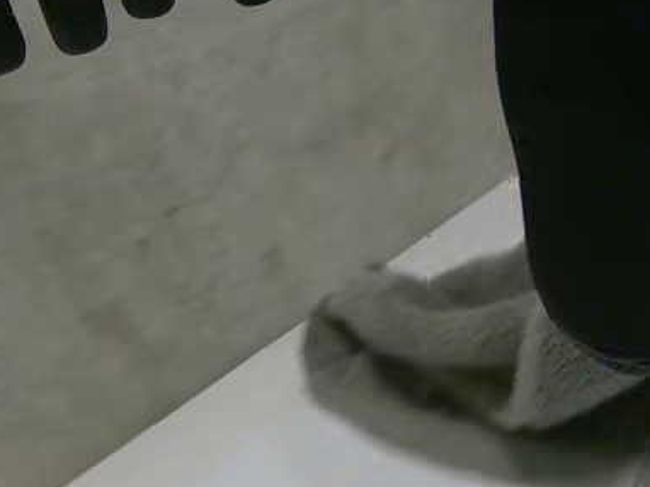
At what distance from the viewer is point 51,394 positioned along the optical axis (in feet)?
1.891

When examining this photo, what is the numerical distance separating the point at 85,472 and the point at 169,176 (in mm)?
286

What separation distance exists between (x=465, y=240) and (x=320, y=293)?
163 millimetres

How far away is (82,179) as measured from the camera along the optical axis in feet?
1.998

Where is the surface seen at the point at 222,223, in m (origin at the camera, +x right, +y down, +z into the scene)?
(-0.106, -0.020, 0.681)

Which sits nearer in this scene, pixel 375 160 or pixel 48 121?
pixel 48 121

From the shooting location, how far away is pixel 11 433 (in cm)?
55.5

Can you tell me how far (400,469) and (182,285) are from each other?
0.356m

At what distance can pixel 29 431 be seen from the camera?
56.3 centimetres

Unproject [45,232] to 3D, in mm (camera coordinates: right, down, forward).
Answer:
(-254, -10, 586)

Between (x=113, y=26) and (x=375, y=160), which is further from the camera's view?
(x=375, y=160)

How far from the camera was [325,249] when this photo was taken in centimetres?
74.6

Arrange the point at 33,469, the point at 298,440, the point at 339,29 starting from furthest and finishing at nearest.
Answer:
the point at 339,29 → the point at 33,469 → the point at 298,440

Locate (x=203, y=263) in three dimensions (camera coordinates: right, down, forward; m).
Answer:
(-0.123, 0.019, 0.666)

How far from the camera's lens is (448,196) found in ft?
2.797

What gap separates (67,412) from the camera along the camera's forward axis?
581 millimetres

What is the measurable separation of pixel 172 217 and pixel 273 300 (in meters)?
0.138

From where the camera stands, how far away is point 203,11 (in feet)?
2.282

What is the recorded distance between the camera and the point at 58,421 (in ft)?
1.892

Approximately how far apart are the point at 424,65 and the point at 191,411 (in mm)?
516

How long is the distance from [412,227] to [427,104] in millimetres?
162

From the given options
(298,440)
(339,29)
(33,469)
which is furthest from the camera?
(339,29)
